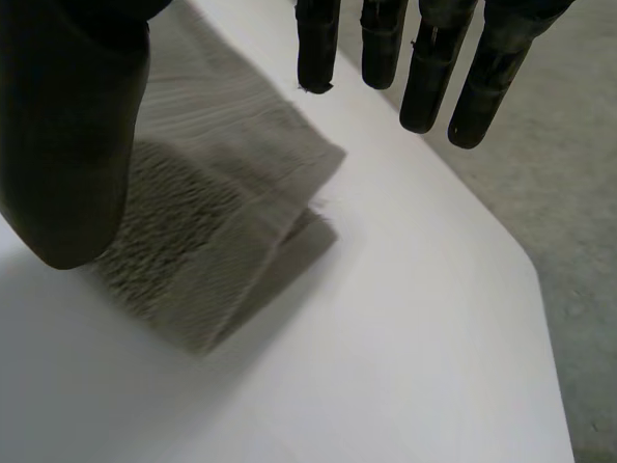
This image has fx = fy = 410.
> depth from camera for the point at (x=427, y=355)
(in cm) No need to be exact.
26 cm or so.
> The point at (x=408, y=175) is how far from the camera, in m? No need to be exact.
Maybe 0.45 m.
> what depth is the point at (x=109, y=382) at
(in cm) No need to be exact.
Depth: 13 cm.
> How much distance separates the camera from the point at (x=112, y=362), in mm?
About 132 mm.
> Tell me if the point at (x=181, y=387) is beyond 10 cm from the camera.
Yes.
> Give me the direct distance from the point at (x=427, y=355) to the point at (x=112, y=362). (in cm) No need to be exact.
I get 19 cm.
